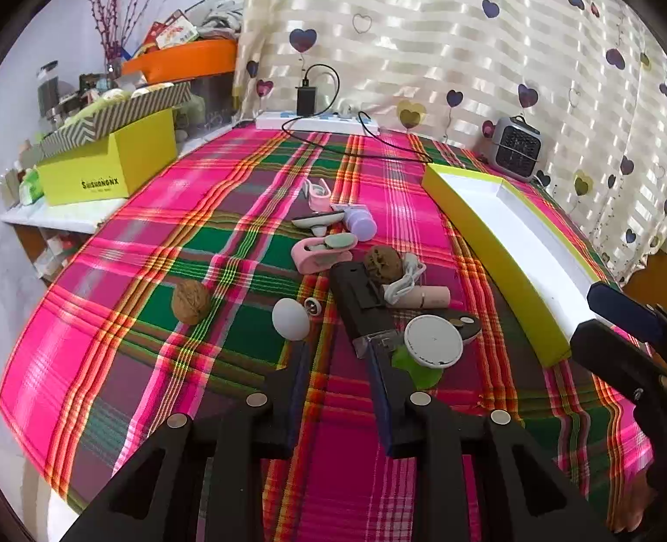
Give me the difference in range between the pink clip seen at (322,254) and the walnut seen at (190,301), the first being farther. Measure in centimetres. Return JSON.
=> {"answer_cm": 4.5}
Give me the difference in range between the small grey heater seen at (517,148) and the plaid cloth seen at (163,228), the first being farther. Measure in centimetres. Return JSON.
=> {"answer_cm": 19.9}
Give me the difference in range between the white power strip seen at (315,122) and the round white disc seen at (433,341), the first being farther. Measure in centimetres. Return JSON.
=> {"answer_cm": 35.4}
Give me the difference in range between point (109,225) and point (148,390), the first being farther. Measure in centimetres. Return JSON.
=> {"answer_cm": 10.9}
Give me the difference in range between point (192,158) and point (311,467), the first being farther. Measure in centimetres. Return JSON.
=> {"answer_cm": 25.6}
Give me the difference in range between the lilac tube seen at (361,223) and point (350,372), the first being farther. Measure in centimetres. Return JSON.
=> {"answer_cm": 7.1}
For this image, determine the depth of point (361,344). Measure in centimetres. Return JSON.
=> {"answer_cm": 14.7}
From the camera, how far is point (125,223), in centimetres? Return JSON.
=> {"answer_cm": 23.4}
